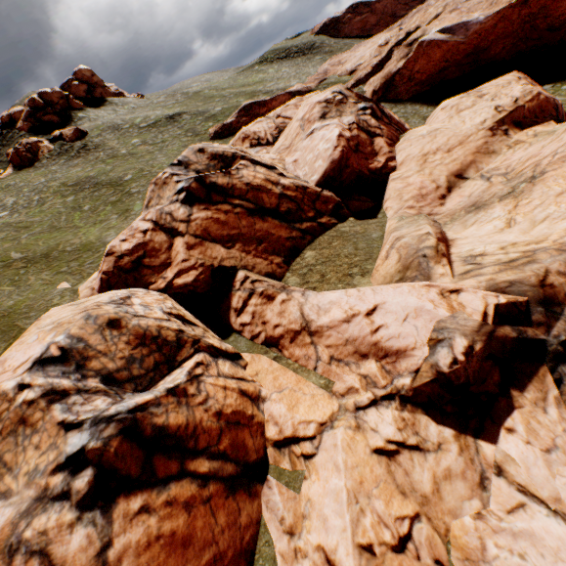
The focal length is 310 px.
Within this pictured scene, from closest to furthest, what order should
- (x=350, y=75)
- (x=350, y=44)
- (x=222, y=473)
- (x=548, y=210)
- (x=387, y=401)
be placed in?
(x=222, y=473), (x=387, y=401), (x=548, y=210), (x=350, y=75), (x=350, y=44)

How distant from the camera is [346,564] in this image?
28.7 ft

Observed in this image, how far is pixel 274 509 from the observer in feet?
35.8

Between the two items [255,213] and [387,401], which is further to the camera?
[255,213]

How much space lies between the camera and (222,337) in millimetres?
17384

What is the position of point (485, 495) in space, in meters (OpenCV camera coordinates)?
(6.19, 6.48, 9.77)

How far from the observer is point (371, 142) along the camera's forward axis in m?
25.8

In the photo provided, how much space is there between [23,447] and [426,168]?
2549cm

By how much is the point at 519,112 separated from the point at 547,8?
2250 centimetres

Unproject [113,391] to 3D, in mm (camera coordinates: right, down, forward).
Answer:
(-5876, 3751, 10884)

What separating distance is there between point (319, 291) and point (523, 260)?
9.61 meters

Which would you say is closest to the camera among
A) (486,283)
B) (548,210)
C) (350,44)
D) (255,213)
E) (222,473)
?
(222,473)

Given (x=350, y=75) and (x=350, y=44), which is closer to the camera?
(x=350, y=75)

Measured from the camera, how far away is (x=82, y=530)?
25.7 feet

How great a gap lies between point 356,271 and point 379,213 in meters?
6.45

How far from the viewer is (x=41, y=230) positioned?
103 ft

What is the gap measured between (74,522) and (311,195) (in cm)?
2069

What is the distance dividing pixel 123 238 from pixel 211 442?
1377 centimetres

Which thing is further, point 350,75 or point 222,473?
point 350,75

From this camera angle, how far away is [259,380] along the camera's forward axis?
573 inches

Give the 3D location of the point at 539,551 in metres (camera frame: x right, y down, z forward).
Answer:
(6.73, 7.06, 8.45)

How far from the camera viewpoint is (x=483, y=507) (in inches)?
379

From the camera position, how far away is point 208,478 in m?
10.2
